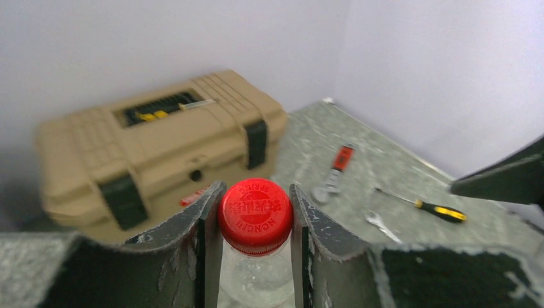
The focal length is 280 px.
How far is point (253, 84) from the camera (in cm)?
78.2
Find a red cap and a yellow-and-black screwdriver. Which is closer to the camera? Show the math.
Red cap: pixel (255, 208), depth ~ 11.2 cm
Yellow-and-black screwdriver: pixel (446, 213), depth ~ 61.3 cm
Comparison: 11.2 < 61.3
Answer: red cap
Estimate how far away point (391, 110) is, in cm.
85.7
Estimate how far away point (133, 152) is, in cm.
44.8
